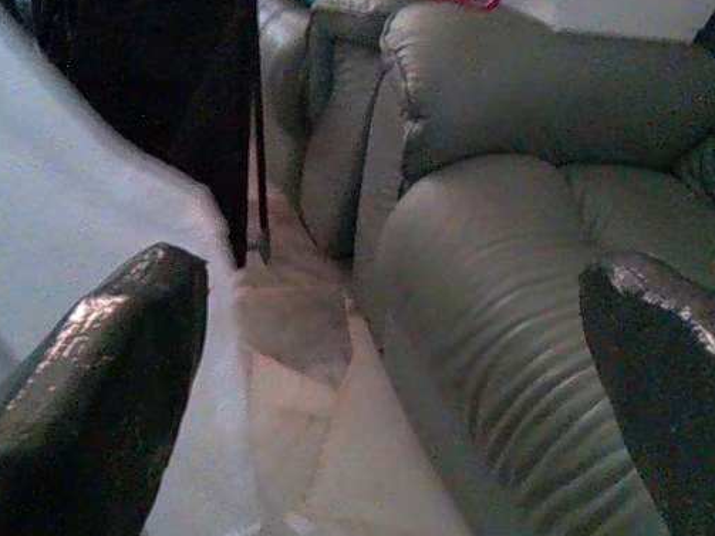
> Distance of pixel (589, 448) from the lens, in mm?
about 475 millimetres
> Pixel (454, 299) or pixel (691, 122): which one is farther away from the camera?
pixel (691, 122)
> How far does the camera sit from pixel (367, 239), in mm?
about 852 millimetres
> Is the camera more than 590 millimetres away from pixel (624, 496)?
nope
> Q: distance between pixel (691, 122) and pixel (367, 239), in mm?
about 509 millimetres
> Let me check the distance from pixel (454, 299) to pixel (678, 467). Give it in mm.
about 532 millimetres
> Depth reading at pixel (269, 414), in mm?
about 885 millimetres
